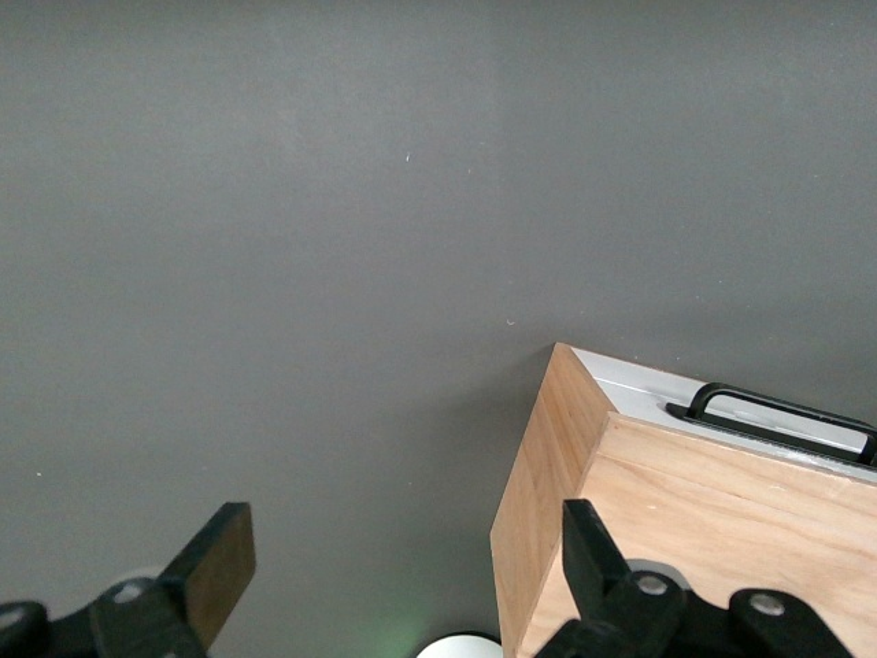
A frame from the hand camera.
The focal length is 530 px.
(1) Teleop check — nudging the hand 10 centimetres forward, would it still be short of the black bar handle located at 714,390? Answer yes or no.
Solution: Yes
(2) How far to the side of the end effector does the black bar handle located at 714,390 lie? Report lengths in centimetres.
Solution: 23.1 centimetres to the right
